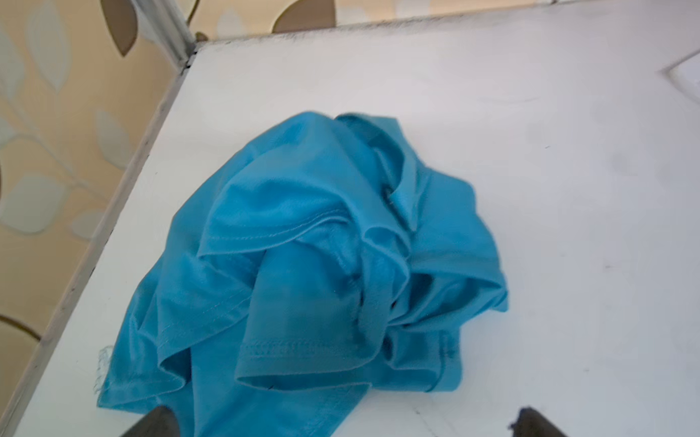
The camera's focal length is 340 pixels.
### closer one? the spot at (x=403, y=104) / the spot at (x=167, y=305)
the spot at (x=167, y=305)

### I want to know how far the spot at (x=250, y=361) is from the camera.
6.6 inches

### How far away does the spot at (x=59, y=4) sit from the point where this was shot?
14.3 inches

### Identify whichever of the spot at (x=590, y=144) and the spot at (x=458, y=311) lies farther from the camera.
the spot at (x=590, y=144)

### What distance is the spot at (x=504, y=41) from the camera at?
15.2 inches

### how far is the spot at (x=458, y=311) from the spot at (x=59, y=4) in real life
19.1 inches

